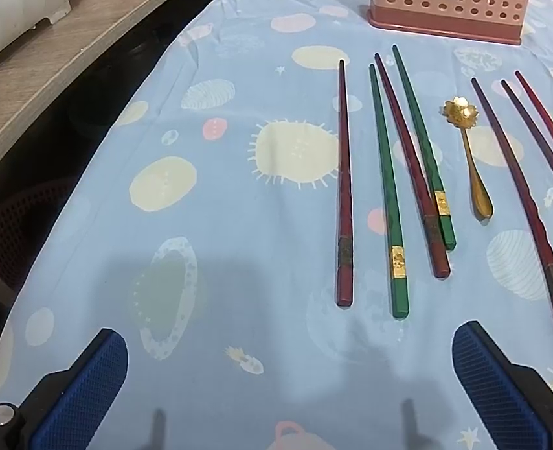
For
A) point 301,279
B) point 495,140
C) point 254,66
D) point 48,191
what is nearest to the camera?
point 301,279

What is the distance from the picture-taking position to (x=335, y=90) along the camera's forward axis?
31.3 cm

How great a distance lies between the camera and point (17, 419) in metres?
0.065

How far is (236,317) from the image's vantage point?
0.194m

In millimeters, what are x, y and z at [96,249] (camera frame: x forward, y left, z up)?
(231, 112, -16)

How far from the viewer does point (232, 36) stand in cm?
39.4

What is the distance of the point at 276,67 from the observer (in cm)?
34.4

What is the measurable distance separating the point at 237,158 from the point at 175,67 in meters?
0.163

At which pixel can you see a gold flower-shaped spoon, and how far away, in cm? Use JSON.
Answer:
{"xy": [471, 157], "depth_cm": 25.2}

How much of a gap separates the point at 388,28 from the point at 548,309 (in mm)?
335

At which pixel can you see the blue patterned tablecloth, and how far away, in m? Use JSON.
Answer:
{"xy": [221, 283], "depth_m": 0.208}

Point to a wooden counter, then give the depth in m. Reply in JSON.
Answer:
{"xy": [27, 95], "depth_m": 0.282}

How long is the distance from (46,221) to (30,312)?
433 millimetres

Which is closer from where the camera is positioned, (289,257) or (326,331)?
(326,331)

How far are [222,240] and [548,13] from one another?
1.979 feet

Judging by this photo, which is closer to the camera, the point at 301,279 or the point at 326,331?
the point at 326,331

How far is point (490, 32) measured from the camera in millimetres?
367

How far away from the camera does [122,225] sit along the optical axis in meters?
0.241

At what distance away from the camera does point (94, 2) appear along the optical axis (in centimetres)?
45.9

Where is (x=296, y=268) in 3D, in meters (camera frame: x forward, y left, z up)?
(0.209, -0.010, -0.023)
